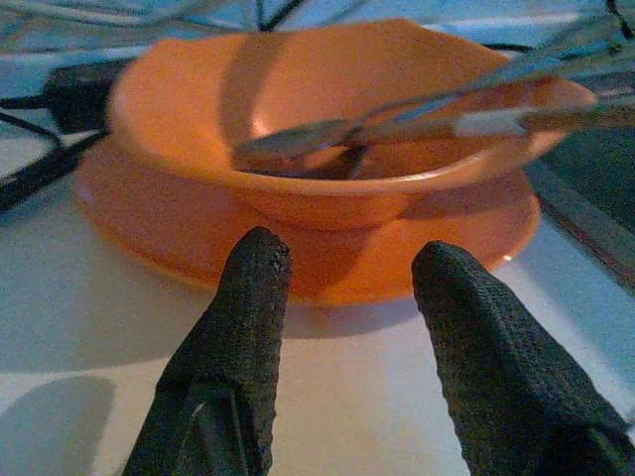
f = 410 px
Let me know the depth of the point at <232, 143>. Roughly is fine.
210 mm
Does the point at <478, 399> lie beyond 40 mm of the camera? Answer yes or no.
yes
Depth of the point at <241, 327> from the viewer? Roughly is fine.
68 mm
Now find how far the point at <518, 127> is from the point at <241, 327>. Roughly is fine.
102 mm
